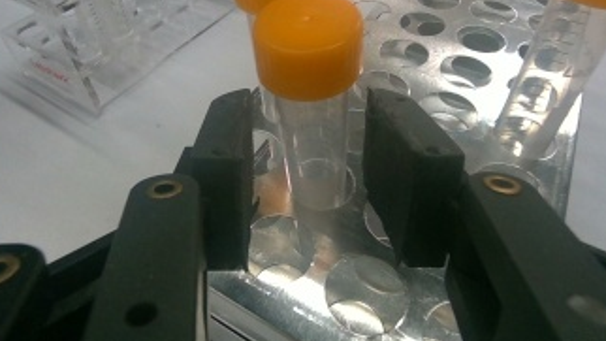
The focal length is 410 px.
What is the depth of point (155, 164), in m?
0.217
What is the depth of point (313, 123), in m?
0.081
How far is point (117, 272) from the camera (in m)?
0.056
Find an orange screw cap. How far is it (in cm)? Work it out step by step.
Pixel: (309, 23)
Edges: (255, 46), (362, 46)
Apparent size = 362 - 255 = 107 px
True size ≈ 2.0 cm
Depth = focal length * true size / apparent size = 410 * 2.0 / 107 = 7.7 cm
